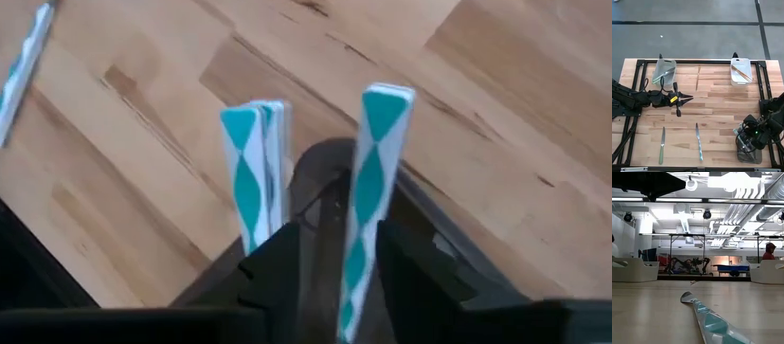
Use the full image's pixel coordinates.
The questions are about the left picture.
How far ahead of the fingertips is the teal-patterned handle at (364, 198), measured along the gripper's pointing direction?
0.4 in
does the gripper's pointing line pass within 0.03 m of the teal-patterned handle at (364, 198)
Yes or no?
yes
